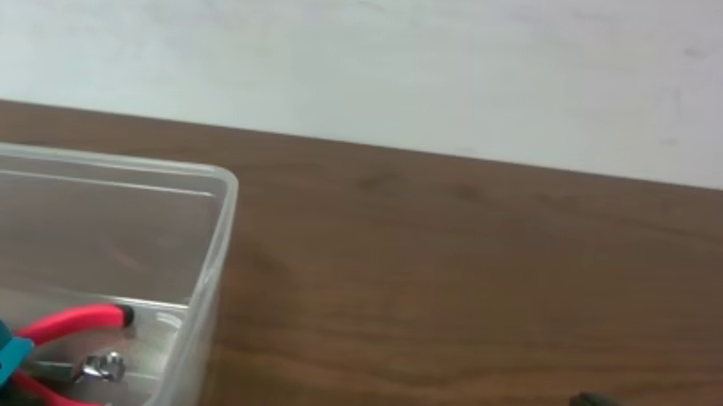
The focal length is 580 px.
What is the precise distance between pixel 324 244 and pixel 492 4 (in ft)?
0.90

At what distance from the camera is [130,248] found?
0.33 meters

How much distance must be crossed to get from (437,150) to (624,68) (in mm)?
185

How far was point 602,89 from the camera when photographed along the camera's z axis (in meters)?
0.59

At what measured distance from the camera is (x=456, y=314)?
1.307 feet

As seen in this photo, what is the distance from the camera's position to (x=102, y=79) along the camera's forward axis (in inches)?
22.85

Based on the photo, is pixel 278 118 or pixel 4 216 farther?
pixel 278 118

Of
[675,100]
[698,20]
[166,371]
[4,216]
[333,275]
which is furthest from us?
[675,100]

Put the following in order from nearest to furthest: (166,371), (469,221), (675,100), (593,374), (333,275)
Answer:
(166,371), (593,374), (333,275), (469,221), (675,100)

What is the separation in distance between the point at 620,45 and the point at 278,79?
318mm

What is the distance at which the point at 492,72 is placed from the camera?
585 millimetres

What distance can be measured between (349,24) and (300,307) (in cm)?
29.0

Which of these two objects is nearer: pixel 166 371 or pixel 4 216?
pixel 166 371

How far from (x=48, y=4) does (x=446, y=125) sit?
41.8 centimetres

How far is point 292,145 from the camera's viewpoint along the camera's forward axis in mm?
605

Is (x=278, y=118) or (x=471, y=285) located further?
(x=278, y=118)

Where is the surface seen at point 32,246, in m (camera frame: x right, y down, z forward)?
(-0.201, 0.026, 0.329)

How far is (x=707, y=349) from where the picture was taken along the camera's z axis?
406mm

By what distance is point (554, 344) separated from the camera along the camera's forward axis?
1.267ft

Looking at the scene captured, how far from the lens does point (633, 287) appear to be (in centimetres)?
46.0

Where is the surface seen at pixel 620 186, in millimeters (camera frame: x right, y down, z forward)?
(255, -16, 620)

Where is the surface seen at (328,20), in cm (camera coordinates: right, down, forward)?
(-3.2, -16.9, 54.6)

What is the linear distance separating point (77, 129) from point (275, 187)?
0.23 m
